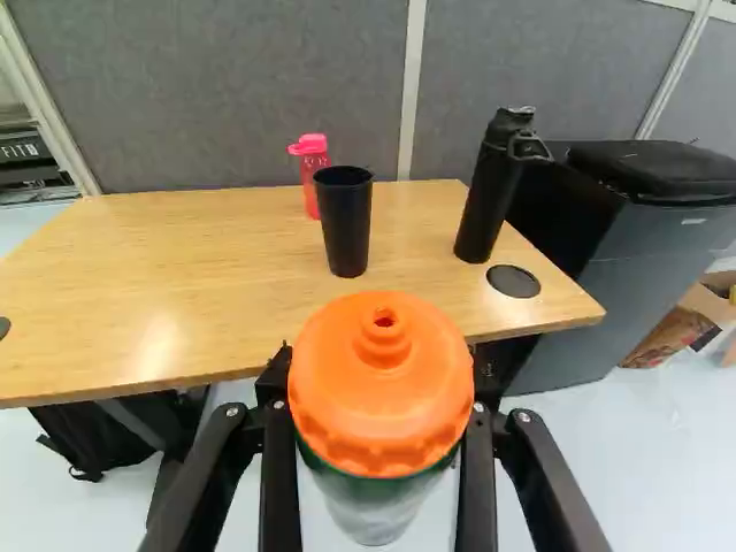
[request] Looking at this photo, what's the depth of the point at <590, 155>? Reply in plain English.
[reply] That's 652 millimeters.
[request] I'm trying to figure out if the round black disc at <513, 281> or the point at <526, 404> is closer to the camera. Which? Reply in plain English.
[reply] I'd say the round black disc at <513, 281>.
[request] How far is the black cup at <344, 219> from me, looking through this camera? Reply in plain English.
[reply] Close to 403 millimeters.
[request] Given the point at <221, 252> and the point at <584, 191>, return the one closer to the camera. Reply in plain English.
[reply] It looks like the point at <221, 252> is nearer.
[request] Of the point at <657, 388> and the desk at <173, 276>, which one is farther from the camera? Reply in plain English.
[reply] Probably the point at <657, 388>.
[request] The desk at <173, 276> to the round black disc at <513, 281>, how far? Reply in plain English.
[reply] Estimated: 602 millimeters.
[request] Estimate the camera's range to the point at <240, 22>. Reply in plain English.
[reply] Roughly 581 millimeters from the viewpoint.
